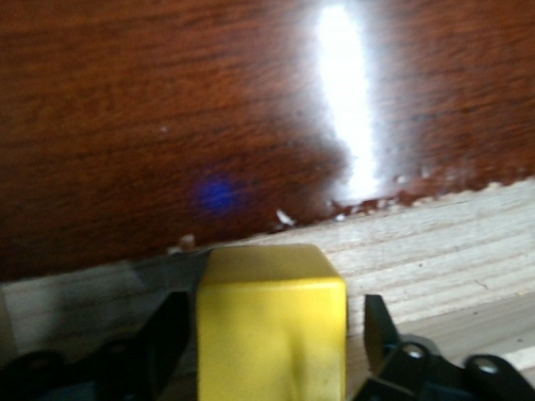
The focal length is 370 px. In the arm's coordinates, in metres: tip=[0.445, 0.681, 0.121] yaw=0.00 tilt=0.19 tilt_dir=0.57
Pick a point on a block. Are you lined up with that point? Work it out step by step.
Block: at (273, 302)
Spot straight below the gripper: (279, 308)
Gap right in the picture ≈ -0.007 m
Gap up in the picture ≈ 0.022 m
Picture right, in the arm's axes = (cos(yaw), sin(yaw)) = (cos(0.00), sin(0.00)) = (1.000, 0.000)
Picture up, in the arm's axes = (-sin(yaw), cos(yaw)) = (0.000, 1.000)
Move = gap right × picture right + gap up × picture up = -0.007 × (1.000, 0.000) + 0.022 × (0.000, 1.000) = (-0.007, 0.022) m
Target = tip + move = (0.445, 0.681) + (-0.007, 0.022) = (0.438, 0.703) m
Length of the move = √((-0.007)² + 0.022²) = 0.023 m
Lined up (within 0.02 m)? 0.023 ≥ 0.02, so no
